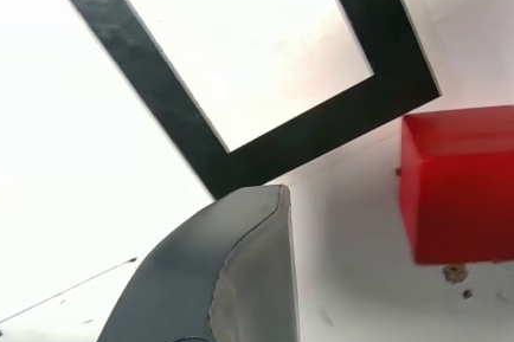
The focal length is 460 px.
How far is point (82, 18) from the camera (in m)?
0.159
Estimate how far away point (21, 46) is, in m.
0.166
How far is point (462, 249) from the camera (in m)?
0.146
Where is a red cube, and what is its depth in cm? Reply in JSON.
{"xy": [477, 182], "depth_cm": 13.4}
